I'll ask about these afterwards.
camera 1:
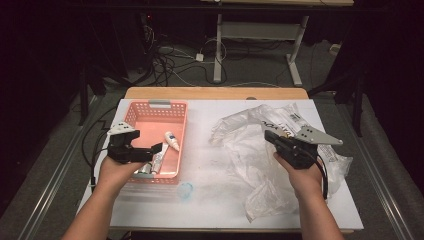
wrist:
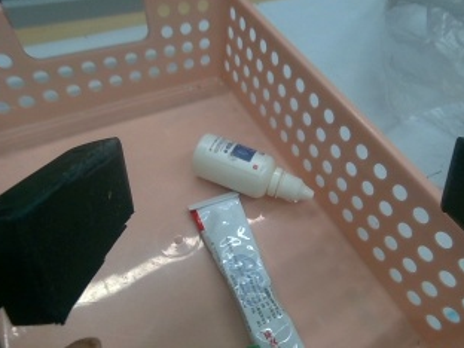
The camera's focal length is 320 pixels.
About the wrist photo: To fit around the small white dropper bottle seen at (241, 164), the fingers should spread 3.0 cm.
